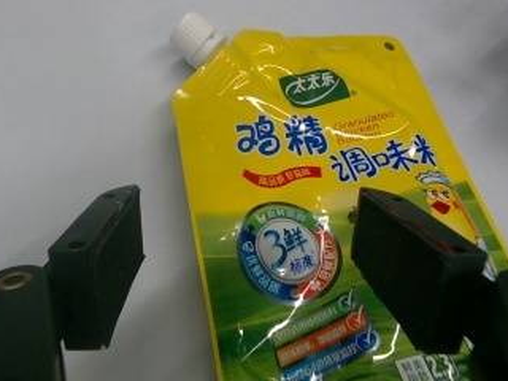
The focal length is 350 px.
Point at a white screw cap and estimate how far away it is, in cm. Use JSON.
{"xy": [194, 37], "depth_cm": 16.4}
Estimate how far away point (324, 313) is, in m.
0.125
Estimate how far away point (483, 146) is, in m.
0.199
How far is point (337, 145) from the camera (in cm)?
16.8
